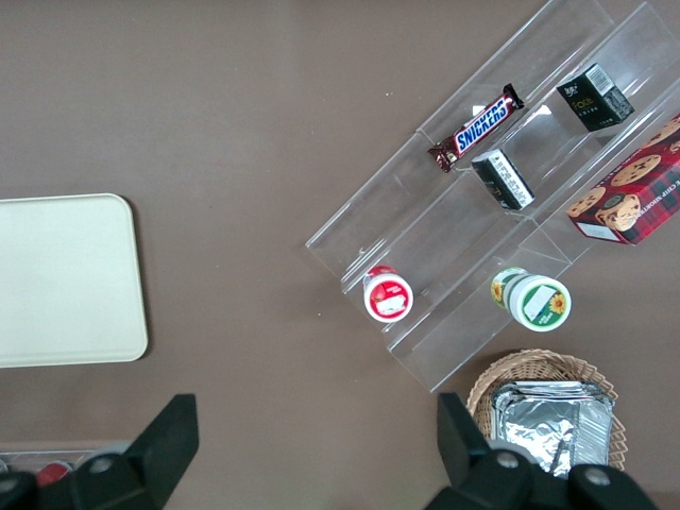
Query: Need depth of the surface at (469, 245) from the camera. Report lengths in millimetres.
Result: 623 mm
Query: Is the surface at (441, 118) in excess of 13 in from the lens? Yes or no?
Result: Yes
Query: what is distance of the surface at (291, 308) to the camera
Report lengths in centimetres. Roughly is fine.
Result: 64 cm
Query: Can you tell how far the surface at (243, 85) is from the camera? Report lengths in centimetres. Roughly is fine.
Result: 59 cm
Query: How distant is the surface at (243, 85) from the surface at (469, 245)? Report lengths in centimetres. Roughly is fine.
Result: 40 cm
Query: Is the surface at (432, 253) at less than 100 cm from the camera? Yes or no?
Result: Yes
